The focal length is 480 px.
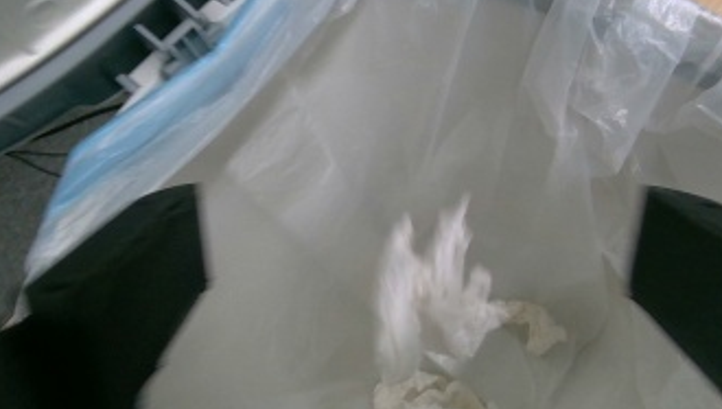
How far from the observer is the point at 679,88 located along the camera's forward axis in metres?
0.134

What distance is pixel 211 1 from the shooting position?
15.7cm

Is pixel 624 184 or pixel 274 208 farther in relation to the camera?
pixel 274 208

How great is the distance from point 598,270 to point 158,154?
0.198m

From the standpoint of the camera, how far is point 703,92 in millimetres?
130

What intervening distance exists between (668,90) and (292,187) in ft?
0.494

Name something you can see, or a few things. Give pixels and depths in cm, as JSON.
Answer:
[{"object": "bag", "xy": [523, 62], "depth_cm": 16.8}]

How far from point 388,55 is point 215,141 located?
7.9 cm

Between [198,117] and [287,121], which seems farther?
[287,121]

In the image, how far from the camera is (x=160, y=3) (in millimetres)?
139

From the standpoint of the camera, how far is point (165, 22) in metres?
0.145

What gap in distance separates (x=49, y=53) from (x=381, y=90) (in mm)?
124

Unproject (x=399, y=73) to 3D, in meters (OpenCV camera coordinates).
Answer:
(0.016, -0.056, 0.199)

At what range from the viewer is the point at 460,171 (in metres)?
0.237

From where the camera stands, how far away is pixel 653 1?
5.07 inches

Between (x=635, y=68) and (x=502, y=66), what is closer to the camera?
(x=635, y=68)

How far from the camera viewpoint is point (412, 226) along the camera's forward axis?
274mm

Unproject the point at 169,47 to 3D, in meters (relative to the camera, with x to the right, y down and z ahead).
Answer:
(-0.058, -0.048, 0.143)
